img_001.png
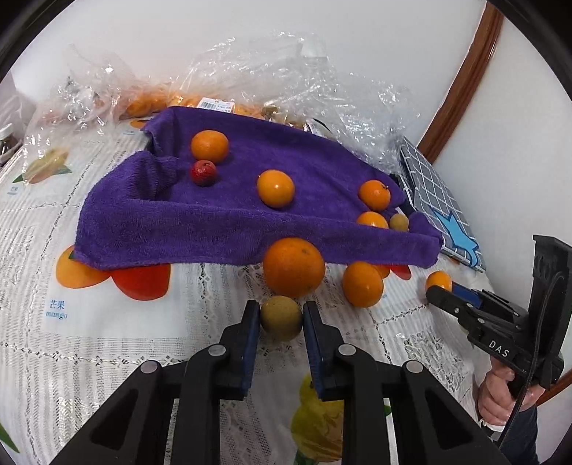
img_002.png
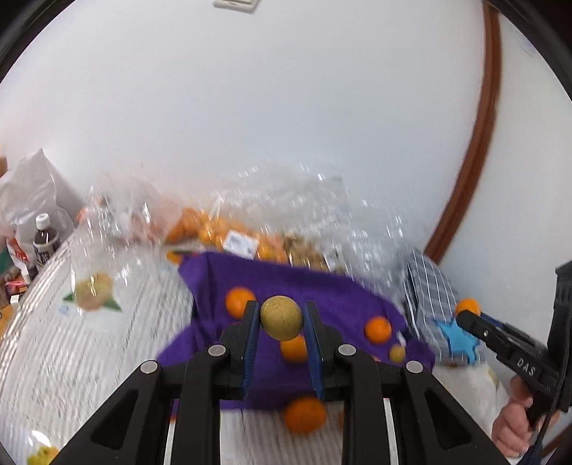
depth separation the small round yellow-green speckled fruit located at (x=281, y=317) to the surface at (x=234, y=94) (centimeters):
27.3
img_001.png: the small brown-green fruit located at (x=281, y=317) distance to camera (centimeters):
10.8
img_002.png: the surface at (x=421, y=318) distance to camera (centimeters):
37.1
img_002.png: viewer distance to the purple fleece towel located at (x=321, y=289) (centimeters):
37.5
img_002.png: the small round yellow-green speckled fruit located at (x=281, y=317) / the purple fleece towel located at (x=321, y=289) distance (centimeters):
28.3
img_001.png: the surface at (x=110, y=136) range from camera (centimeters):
20.2
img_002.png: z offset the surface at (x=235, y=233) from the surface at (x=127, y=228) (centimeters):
13.5
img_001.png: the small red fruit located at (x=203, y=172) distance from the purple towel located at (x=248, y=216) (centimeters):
7.9
